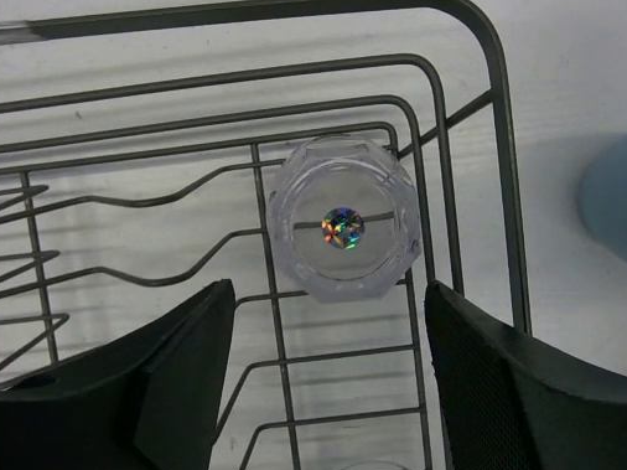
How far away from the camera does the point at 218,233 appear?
0.791 feet

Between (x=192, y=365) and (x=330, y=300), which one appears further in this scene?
(x=330, y=300)

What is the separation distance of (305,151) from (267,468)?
17.9 cm

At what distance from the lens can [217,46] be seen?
0.234 metres

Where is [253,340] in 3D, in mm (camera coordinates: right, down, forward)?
(-30, 52, 245)

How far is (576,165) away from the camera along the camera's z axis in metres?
0.224

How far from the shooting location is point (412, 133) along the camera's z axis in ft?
0.694

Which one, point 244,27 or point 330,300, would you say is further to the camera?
point 244,27

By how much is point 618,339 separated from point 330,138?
0.169 metres

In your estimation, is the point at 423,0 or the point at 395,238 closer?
the point at 423,0

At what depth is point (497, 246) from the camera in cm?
23.0

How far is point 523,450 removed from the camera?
71 millimetres

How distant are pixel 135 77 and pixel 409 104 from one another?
0.133 meters

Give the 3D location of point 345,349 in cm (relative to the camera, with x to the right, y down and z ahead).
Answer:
(1.6, 5.6, 24.1)

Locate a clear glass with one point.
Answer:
(342, 232)

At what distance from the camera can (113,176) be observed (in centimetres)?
24.3

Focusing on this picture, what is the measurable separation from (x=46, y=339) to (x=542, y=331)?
9.81 inches

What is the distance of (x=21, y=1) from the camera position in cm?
24.0
